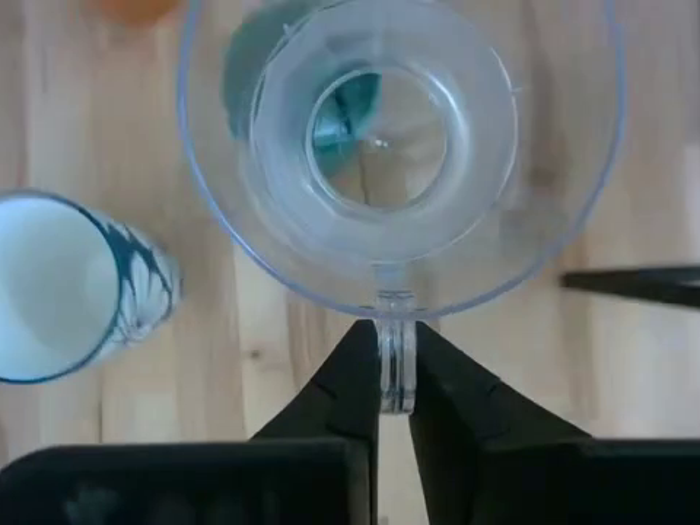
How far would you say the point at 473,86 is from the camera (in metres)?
0.152

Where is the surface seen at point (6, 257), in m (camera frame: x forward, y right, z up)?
(0.223, -0.162, 0.002)

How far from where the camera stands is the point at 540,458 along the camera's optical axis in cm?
4.9

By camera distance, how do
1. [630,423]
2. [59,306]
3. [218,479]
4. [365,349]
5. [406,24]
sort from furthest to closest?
[630,423], [59,306], [406,24], [365,349], [218,479]

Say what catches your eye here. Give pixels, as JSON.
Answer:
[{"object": "clear glass cup", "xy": [394, 139]}]

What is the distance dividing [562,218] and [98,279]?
0.252 m

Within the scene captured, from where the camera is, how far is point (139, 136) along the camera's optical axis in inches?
12.48

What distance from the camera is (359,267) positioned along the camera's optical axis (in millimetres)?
163

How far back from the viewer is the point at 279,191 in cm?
16.1

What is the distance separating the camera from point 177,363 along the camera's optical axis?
0.311m

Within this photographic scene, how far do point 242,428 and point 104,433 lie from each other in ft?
0.298

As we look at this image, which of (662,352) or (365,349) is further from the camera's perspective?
(662,352)

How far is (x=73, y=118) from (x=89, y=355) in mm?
191

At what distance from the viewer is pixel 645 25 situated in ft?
1.052

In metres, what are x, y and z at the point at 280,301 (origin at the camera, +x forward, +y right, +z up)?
(0.312, -0.045, -0.025)

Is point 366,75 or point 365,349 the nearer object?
point 365,349

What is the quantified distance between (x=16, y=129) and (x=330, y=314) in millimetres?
244

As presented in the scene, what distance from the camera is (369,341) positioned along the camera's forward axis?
90 mm
